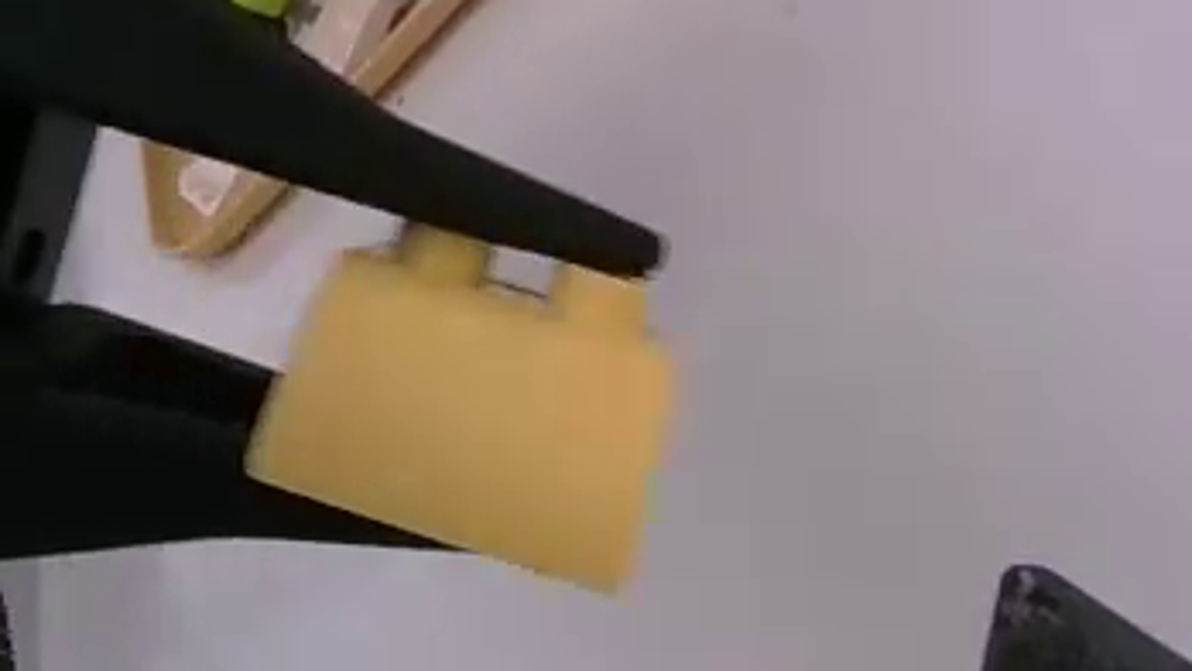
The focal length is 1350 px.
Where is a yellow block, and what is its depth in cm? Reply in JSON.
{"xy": [467, 412], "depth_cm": 11.4}
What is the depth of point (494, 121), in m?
0.398
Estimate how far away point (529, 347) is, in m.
0.117
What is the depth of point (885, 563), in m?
0.249
